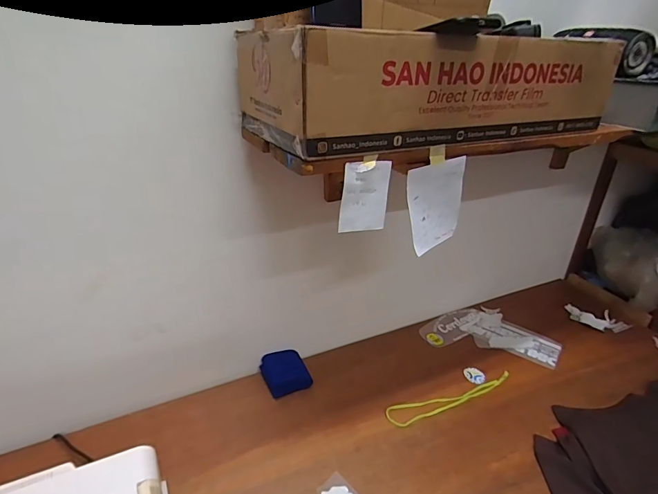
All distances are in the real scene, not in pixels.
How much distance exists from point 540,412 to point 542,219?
71.1 centimetres

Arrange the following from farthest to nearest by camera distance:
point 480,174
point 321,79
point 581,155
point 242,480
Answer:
point 480,174, point 581,155, point 242,480, point 321,79

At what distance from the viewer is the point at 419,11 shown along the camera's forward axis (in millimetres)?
616

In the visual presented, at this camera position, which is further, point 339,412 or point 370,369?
point 370,369

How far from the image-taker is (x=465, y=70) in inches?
22.73

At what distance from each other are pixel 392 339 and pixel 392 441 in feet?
1.080

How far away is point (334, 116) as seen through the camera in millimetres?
515

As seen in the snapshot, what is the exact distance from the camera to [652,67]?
830 mm

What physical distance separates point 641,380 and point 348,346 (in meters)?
0.784

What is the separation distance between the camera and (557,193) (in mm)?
1341

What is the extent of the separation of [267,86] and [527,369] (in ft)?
3.363

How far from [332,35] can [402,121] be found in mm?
154

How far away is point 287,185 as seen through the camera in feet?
3.283

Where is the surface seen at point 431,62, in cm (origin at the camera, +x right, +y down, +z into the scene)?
(14.0, -25.1, 54.5)

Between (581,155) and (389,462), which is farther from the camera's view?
(581,155)

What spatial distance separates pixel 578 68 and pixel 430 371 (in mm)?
786

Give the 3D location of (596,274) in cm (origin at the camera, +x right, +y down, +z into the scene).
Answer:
(97.8, 10.0, 146.7)

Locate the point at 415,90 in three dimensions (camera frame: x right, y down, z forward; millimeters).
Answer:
(119, -216, 552)

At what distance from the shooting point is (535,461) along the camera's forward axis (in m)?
0.872

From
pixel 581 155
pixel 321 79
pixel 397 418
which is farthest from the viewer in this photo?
pixel 581 155

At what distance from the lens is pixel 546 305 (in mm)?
1321

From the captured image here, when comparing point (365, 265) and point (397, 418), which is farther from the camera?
point (365, 265)

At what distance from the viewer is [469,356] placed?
3.788 feet
